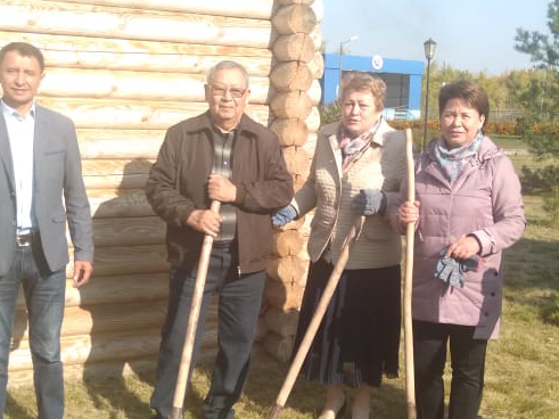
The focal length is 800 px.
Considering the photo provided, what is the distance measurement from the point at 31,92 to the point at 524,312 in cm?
555

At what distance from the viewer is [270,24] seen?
6052 mm

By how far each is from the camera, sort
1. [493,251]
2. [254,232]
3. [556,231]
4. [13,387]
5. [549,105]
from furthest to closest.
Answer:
[549,105] > [556,231] > [13,387] > [254,232] > [493,251]

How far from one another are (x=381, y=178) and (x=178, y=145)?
1135mm

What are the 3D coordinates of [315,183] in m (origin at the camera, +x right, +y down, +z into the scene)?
(0.21, -0.15, 4.64)

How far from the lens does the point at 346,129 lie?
14.6ft

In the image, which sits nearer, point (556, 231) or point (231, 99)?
point (231, 99)

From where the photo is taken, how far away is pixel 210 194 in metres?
4.33

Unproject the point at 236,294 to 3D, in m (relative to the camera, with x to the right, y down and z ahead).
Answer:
(-0.25, 0.49, 4.67)

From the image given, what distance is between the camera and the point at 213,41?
232 inches

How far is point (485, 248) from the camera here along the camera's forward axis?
385cm

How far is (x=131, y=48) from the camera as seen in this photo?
18.6 ft

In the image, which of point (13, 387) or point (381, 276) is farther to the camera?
point (13, 387)

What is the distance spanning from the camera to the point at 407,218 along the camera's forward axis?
3.99 m

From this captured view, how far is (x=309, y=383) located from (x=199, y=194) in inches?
75.1

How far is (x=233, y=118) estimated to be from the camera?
14.6 ft

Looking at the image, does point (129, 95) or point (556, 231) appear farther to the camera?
point (556, 231)

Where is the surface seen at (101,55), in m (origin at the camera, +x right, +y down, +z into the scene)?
(-1.20, -1.04, 5.57)

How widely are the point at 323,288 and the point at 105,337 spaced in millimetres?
1991

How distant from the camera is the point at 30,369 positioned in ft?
18.4

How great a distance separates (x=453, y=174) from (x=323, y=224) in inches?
34.2

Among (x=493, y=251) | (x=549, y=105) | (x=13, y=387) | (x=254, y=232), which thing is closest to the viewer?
(x=493, y=251)

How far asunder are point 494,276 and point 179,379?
1715 millimetres
